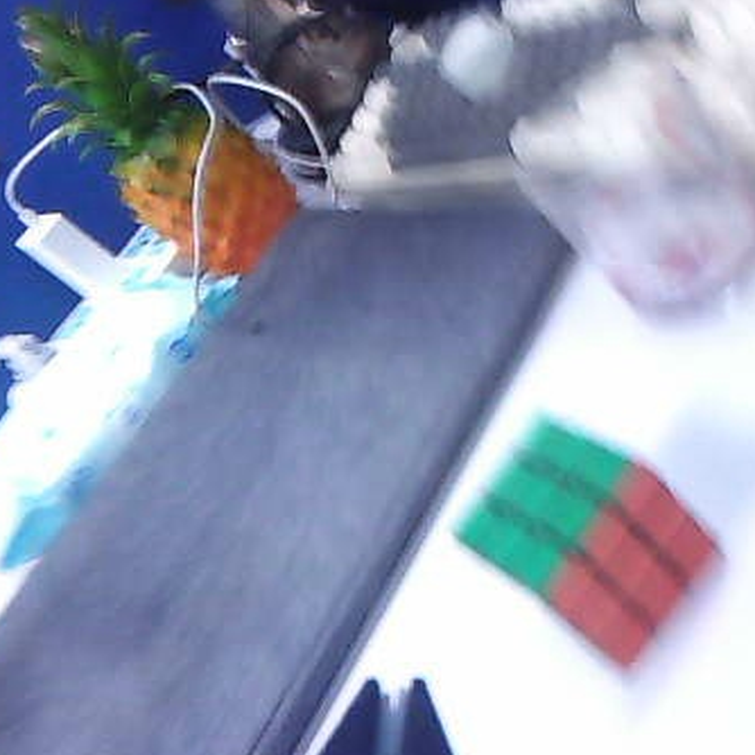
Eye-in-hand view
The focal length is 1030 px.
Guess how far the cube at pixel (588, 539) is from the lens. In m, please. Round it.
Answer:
0.33 m
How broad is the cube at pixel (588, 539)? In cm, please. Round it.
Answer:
5 cm
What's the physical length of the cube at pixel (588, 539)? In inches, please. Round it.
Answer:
3 in
